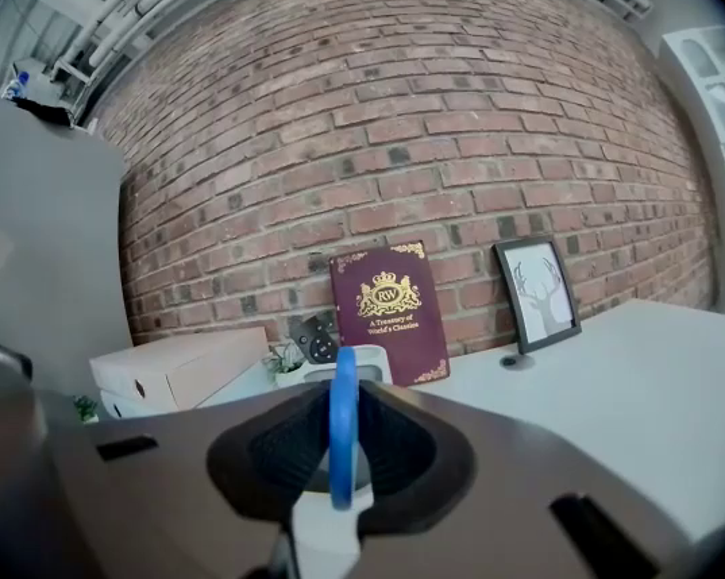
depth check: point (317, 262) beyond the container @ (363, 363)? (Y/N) Y
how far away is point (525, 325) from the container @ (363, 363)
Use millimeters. 312 millimeters
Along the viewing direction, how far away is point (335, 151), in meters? 0.363 meters
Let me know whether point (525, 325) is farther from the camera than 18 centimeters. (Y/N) Y
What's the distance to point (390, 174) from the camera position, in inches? 14.2 inches
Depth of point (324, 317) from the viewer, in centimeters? 39.9 centimeters
